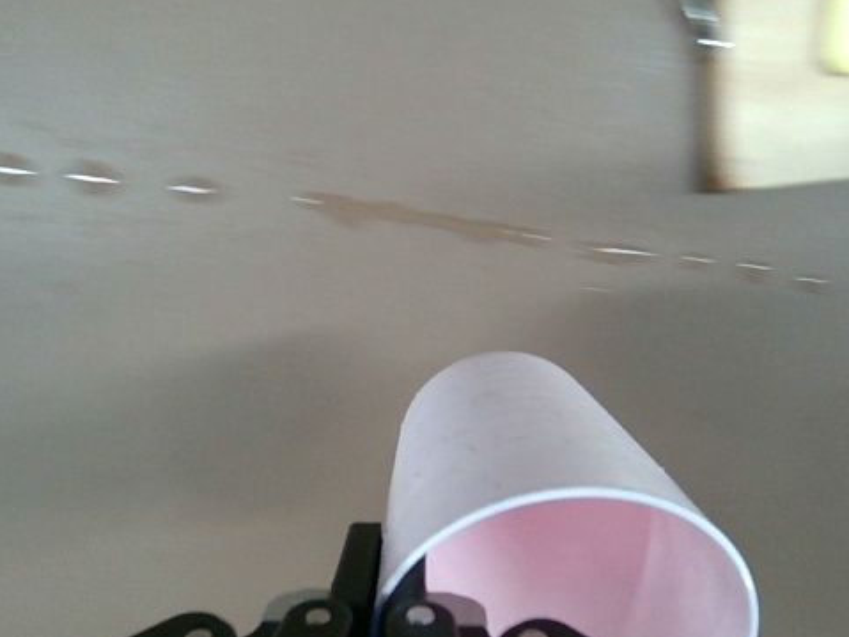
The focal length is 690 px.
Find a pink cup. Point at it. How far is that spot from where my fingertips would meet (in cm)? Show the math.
Where the fingertips would meet: at (386, 590), depth ≈ 16.4 cm
Pink cup: at (548, 534), depth ≈ 20.5 cm
Forward = object depth − fingertip depth = 20.5 − 16.4 = 4.1 cm
Right of the fingertips ≈ 4.6 cm
Down from the fingertips ≈ -0.1 cm
Distance = √(forward² + right² + down²) = √(4.1² + 4.6² + (-0.1)²) = 6.2 cm
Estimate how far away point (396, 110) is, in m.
0.31
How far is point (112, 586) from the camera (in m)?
0.35
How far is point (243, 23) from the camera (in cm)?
29.7
